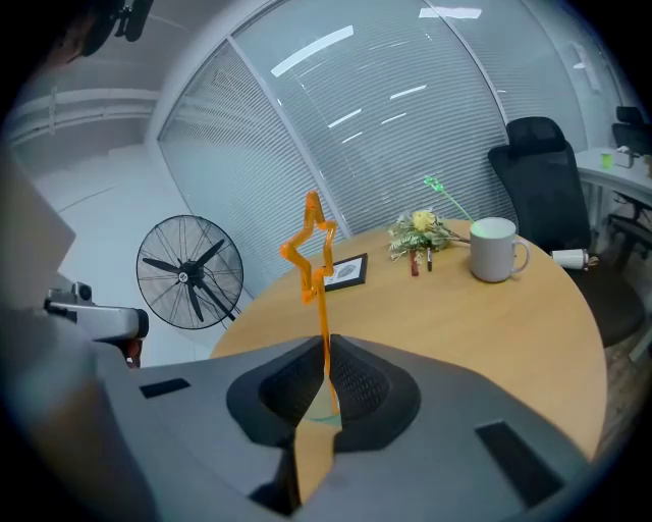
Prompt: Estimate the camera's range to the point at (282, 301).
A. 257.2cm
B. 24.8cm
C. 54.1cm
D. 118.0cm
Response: C

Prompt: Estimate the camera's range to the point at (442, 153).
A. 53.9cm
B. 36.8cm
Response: A

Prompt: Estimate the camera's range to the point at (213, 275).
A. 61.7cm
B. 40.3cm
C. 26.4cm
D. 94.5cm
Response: D

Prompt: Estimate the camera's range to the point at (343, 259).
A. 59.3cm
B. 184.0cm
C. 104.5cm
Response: A

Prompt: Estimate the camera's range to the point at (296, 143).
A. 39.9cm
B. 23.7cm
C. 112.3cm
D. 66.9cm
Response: D

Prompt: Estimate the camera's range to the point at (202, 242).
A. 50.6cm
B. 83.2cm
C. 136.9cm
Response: B

